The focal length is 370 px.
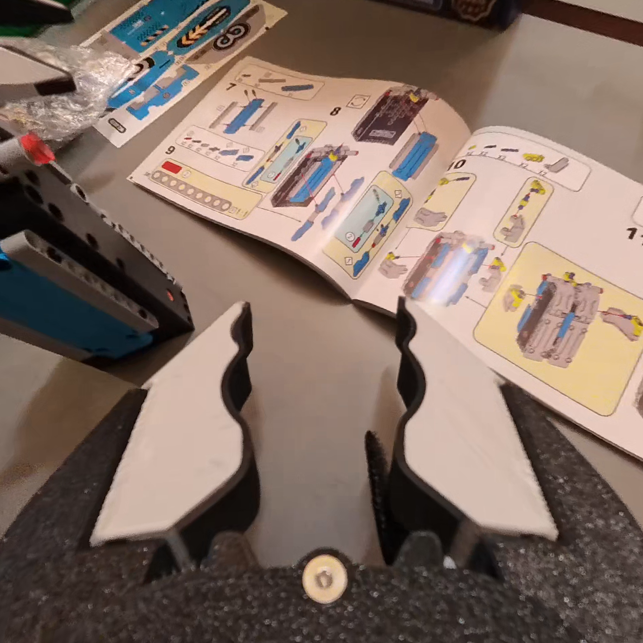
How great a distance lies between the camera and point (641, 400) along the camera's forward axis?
0.496 feet

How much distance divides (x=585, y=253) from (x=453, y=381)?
0.443 feet

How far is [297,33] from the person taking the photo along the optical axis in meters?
0.292

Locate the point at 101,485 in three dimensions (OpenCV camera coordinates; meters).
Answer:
(-0.040, 0.030, 0.068)

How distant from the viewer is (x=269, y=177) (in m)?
0.224

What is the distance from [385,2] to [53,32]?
288 millimetres

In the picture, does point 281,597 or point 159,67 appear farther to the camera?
point 159,67

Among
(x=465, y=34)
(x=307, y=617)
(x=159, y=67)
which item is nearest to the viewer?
(x=307, y=617)

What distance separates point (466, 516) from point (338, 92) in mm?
254

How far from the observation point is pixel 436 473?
0.068 metres

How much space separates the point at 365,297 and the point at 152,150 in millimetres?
191

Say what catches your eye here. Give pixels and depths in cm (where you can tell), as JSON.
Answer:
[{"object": "matt grey tabletop", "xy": [318, 40], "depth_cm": 28.5}, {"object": "open instruction booklet", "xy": [439, 232], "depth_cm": 18.9}, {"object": "smooth plastic brick assembly", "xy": [43, 261], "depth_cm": 12.4}, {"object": "crinkled clear plastic wrapper", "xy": [82, 91]}]

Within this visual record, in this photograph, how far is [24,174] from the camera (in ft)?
0.392

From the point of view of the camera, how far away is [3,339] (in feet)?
0.734

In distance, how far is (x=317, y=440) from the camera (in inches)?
6.75

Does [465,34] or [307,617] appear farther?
[465,34]

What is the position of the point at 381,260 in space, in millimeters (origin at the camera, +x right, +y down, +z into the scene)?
(32, -32, 200)

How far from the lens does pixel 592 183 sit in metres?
0.189
